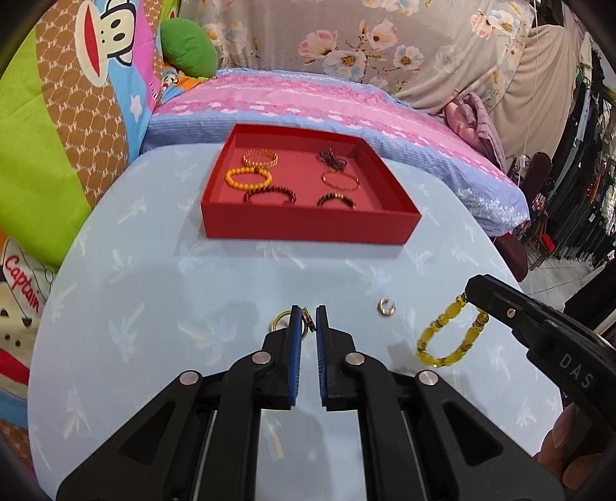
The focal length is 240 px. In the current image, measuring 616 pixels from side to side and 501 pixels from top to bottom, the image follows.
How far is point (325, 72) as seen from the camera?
3.187 ft

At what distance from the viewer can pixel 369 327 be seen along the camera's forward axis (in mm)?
204

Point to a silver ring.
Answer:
(386, 307)

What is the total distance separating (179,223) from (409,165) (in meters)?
0.485

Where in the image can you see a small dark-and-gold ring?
[305,321]

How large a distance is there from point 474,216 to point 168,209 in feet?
2.483

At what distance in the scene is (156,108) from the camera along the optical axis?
1.408 feet

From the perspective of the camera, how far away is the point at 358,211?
233 mm

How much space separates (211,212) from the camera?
212mm

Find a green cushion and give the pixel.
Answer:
(189,48)

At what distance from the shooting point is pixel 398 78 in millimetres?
968

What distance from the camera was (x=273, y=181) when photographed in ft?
1.094

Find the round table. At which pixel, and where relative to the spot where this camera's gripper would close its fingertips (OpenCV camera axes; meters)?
(154, 308), offset (-0.136, 0.017, 0.044)

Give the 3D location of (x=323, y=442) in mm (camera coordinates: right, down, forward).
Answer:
(11, 141, 131)

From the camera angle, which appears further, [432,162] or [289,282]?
[432,162]

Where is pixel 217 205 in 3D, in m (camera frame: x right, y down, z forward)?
(-0.084, -0.042, 0.207)

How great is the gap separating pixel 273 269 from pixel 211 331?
84 mm

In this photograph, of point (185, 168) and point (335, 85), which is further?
point (335, 85)

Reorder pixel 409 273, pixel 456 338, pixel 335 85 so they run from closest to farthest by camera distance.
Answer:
pixel 456 338 → pixel 409 273 → pixel 335 85

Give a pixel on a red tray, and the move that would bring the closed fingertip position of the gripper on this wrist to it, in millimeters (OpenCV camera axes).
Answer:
(308, 229), offset (1, -56, 115)

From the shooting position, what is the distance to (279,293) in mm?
213

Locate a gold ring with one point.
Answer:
[281,321]

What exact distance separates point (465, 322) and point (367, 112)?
68.6 centimetres
